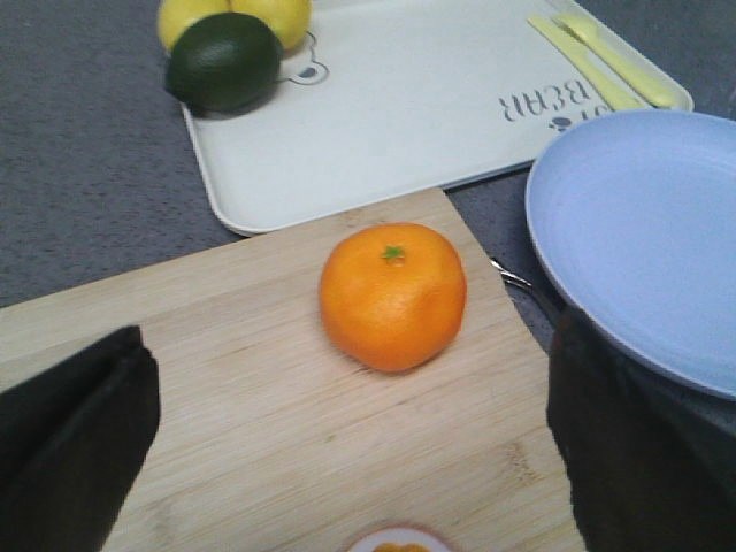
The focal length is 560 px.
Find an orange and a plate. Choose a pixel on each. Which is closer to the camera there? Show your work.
Orange: at (392, 282), depth ≈ 25.6 cm
Plate: at (633, 190), depth ≈ 39.2 cm
Compare the depths: 25.6 < 39.2
Answer: orange
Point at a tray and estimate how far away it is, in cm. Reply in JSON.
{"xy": [405, 97], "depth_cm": 45.5}
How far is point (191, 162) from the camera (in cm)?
40.2
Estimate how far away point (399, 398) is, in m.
0.277
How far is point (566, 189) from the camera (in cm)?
38.3
